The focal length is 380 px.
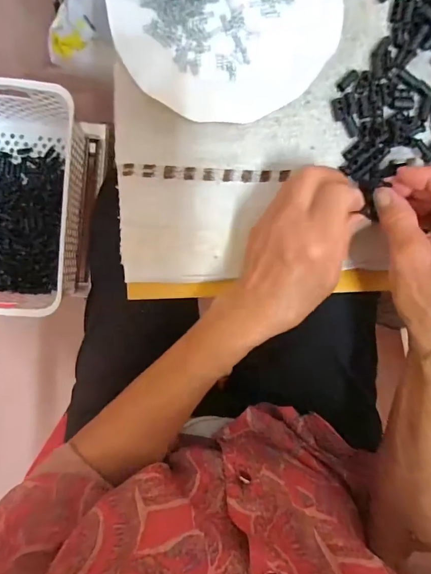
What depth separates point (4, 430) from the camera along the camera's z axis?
97.1 cm

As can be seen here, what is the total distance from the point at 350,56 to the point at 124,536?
1.346 feet

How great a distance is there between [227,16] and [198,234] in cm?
18.7

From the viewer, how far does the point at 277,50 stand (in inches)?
13.15

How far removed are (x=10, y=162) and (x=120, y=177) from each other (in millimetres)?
373

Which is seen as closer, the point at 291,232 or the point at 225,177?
the point at 291,232

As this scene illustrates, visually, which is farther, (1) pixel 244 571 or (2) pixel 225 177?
(2) pixel 225 177

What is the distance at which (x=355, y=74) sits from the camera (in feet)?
1.111

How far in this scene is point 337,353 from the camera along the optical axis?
424 mm

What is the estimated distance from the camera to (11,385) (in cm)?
94.8

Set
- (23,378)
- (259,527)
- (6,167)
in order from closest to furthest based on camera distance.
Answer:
(259,527) → (6,167) → (23,378)

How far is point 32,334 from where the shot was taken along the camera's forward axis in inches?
35.11

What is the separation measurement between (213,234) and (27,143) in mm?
444

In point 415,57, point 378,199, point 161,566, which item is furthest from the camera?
point 415,57

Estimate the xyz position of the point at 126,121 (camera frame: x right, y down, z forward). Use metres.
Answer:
(-0.080, -0.148, 0.341)

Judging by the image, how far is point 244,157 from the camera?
34.3cm

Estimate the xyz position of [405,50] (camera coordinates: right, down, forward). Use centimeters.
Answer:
(16.4, -20.5, 34.0)

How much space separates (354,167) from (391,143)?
3.7cm

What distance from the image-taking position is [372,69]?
1.119ft

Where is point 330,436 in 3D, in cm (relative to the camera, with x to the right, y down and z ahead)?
(11.7, 15.4, 39.8)

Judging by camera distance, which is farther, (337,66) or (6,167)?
(6,167)

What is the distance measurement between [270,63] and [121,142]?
0.476ft

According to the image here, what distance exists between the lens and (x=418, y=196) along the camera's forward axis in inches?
12.11
